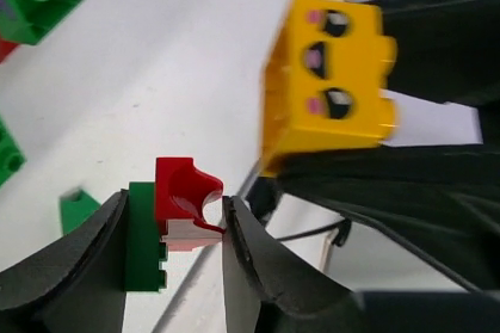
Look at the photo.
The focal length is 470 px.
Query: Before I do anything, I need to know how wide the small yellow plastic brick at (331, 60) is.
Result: 27 millimeters
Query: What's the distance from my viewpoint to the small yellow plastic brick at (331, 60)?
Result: 96 millimeters
